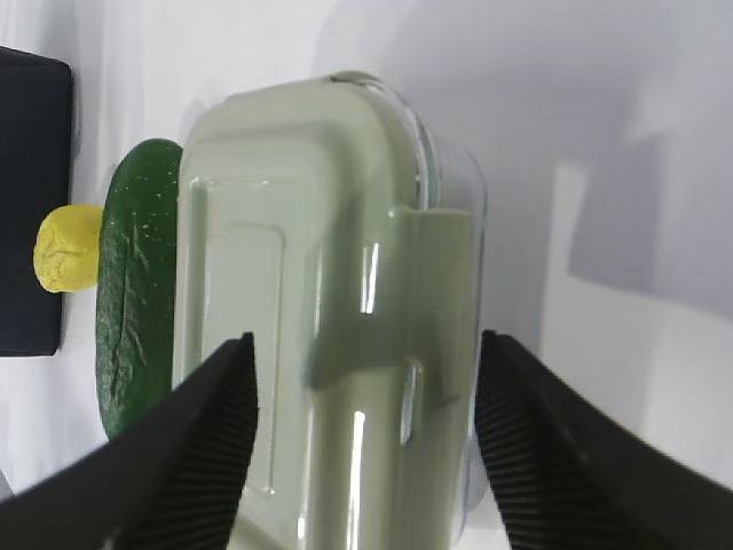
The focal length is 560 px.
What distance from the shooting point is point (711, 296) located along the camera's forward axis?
12.3cm

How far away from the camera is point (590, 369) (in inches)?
5.65

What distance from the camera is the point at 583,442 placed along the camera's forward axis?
3.06 inches

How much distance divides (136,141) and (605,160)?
28.9 cm

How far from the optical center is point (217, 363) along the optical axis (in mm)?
102

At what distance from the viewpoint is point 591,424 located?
0.271 ft

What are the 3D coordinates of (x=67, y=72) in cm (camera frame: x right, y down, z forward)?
(-22.3, -13.4, 41.8)

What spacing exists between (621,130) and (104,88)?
0.350 m

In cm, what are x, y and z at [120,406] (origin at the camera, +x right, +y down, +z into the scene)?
(-12.5, 7.6, 28.4)

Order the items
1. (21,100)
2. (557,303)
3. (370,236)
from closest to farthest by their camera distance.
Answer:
(370,236) < (557,303) < (21,100)

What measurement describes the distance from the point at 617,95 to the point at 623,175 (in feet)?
0.064

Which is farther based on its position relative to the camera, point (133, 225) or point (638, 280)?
point (133, 225)

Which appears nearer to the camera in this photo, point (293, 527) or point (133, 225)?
point (293, 527)

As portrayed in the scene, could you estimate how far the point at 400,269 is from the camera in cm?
11.3

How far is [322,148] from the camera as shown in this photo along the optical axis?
119mm

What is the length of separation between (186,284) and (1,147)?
0.305m

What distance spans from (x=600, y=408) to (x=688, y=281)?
0.126ft

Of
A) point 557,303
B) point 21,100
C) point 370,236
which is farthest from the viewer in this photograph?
point 21,100

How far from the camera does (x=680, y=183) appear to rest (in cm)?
12.7

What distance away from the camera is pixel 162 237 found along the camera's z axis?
26.7 cm

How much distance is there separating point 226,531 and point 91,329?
1.154ft

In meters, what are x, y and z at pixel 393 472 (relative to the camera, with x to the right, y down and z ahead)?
(0.005, 0.045, 0.117)

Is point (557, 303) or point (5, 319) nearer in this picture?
point (557, 303)
